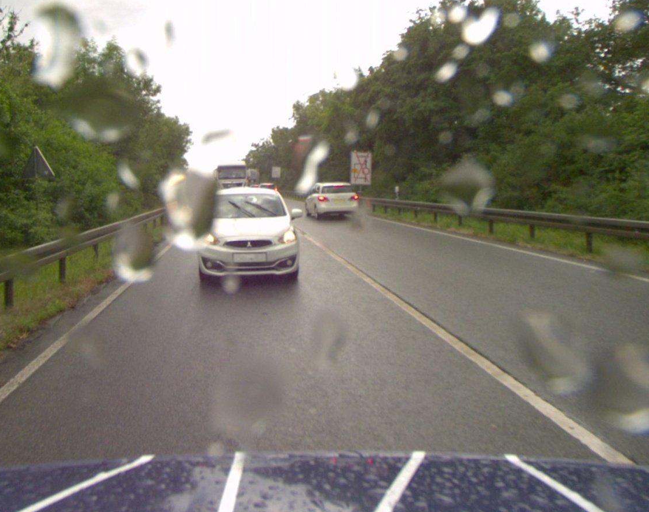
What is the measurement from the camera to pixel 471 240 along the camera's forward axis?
48.5ft

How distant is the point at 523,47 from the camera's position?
23.4m

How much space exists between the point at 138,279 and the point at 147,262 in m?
2.18

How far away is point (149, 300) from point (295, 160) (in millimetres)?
62707

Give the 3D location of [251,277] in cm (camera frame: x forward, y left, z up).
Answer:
(935, 136, -37)

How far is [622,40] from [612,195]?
55.7ft

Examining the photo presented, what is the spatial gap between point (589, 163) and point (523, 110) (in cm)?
512

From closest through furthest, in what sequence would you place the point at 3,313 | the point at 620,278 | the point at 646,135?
the point at 3,313, the point at 620,278, the point at 646,135

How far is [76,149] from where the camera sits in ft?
51.8

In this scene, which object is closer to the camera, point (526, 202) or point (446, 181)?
point (526, 202)

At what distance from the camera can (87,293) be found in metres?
7.85

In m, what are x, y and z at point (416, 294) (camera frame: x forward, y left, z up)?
(8.16, -1.25, -0.52)

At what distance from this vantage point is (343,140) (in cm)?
4249

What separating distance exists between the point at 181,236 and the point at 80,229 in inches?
138

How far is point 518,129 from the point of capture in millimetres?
20408

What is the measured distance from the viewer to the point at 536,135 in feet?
64.6

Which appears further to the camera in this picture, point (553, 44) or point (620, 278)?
point (553, 44)

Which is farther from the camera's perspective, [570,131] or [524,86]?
[524,86]

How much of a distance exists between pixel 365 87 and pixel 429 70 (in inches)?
293

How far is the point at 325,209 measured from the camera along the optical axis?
20.4 meters

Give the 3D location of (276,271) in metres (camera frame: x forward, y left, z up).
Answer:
(8.92, 0.87, -0.23)

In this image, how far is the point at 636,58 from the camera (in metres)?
29.4

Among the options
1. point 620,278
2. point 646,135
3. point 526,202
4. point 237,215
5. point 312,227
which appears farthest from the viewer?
point 312,227
